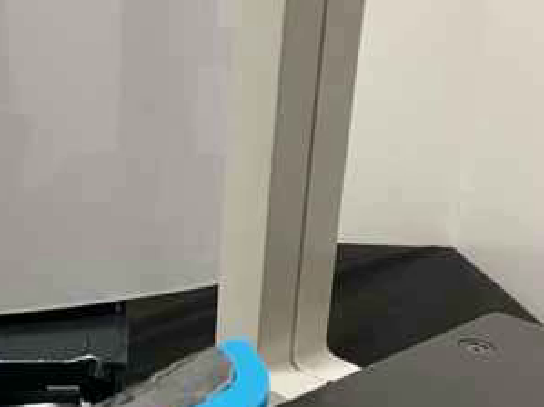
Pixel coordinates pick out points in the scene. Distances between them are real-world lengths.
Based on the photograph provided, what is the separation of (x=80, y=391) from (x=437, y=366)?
134 millimetres

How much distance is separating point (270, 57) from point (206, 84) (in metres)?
0.081

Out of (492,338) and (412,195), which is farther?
(412,195)

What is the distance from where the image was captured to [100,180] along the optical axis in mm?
335

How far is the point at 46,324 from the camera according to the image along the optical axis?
1.116ft

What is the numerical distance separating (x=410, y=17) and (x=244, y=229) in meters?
0.642

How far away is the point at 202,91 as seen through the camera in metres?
0.339

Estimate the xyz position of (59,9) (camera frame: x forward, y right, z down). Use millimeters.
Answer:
(312, -81, -74)

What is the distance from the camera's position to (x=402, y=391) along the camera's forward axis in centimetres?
25.1

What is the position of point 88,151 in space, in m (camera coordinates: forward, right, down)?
(0.330, -0.075, -0.022)

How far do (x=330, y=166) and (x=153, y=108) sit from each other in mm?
86

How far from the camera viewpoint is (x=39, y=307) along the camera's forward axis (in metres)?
0.339

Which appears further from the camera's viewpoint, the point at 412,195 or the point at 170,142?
the point at 412,195

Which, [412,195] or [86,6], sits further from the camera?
[412,195]

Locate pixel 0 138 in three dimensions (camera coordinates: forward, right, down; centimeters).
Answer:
(31.6, -10.7, -2.6)

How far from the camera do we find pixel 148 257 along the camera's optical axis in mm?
350

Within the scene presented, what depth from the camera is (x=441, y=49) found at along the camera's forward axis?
876 millimetres

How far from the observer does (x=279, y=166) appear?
272 millimetres

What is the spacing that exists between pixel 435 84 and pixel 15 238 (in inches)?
24.99

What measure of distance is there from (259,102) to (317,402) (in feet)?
0.312

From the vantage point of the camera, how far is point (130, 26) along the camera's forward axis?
1.059ft
